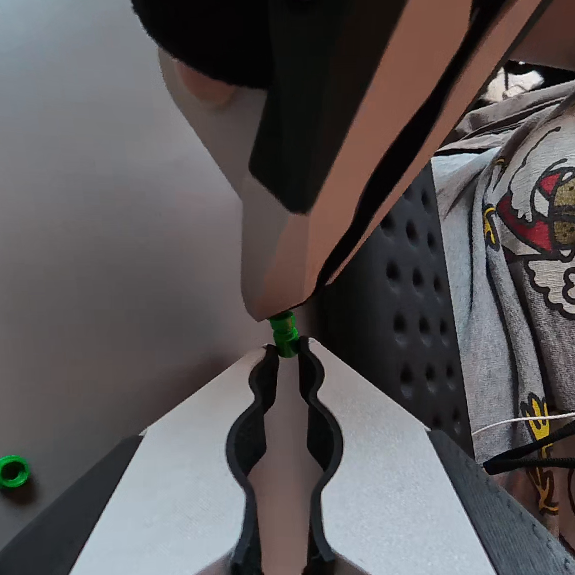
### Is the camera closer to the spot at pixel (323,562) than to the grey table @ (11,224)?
Yes

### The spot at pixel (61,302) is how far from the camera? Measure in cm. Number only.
12.4

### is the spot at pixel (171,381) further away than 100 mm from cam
Yes

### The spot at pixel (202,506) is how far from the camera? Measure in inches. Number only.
2.8

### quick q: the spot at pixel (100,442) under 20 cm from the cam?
Yes

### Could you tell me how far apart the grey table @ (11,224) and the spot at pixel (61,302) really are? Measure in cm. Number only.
2.1

